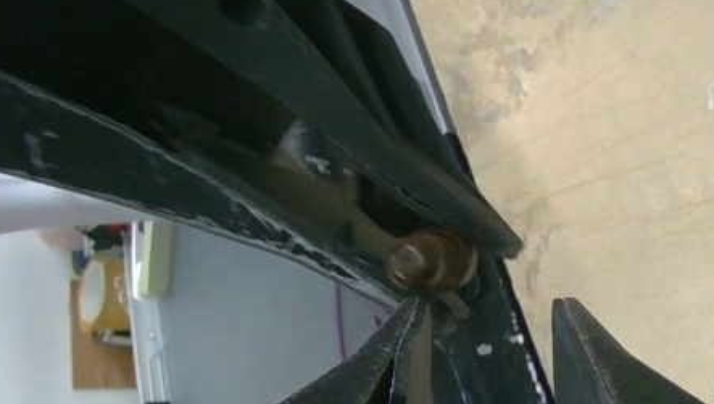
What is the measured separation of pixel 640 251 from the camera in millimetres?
381

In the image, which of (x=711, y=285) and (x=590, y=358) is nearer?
(x=590, y=358)

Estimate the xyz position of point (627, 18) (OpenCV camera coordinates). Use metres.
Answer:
(0.165, -0.114, 0.412)

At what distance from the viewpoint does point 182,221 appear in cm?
16.4

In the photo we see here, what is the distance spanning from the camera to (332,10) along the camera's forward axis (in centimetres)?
18.2

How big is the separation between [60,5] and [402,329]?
8.7 cm

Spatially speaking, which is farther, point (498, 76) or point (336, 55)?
point (498, 76)

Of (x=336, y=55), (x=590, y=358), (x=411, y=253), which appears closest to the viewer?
(x=590, y=358)

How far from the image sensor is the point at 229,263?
2.545 ft

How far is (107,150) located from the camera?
152mm

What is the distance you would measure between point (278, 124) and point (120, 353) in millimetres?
2946

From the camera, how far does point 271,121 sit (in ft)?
0.53

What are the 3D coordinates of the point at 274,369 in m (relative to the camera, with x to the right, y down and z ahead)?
(-0.073, 0.156, 0.670)

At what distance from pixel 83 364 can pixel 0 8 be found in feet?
9.57

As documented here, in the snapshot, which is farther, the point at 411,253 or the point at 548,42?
the point at 548,42

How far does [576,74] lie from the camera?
43.9 cm

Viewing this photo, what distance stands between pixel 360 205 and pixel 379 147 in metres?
0.02

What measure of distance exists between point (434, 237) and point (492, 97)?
37.1cm

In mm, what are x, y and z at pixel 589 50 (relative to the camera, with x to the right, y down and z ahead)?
(148, -97, 433)

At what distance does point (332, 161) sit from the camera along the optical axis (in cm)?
16.2

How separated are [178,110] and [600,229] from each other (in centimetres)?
31.1

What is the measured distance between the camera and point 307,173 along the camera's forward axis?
165mm

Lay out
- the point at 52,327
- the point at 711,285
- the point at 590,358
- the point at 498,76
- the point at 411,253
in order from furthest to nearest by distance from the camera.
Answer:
1. the point at 52,327
2. the point at 498,76
3. the point at 711,285
4. the point at 411,253
5. the point at 590,358
